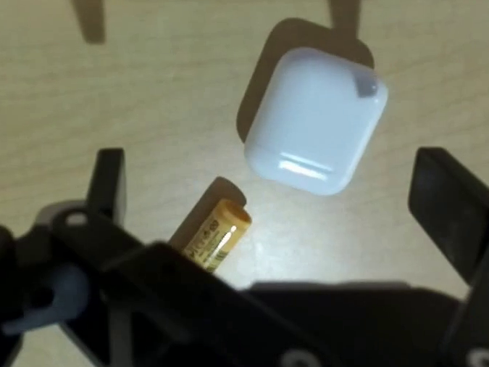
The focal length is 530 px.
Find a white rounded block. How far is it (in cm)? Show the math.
Position in the image: (324, 99)
Opposite edges: (289, 185), (342, 58)
Span in the image = √((342 - 289)² + (185 - 58)²) = 138 px
True span ≈ 5.3 cm
Depth = focal length · true span / span in the image = 530 · 5.3 / 138 = 20.4 cm
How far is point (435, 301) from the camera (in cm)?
9.4
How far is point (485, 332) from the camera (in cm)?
7.5
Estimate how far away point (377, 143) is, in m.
0.225
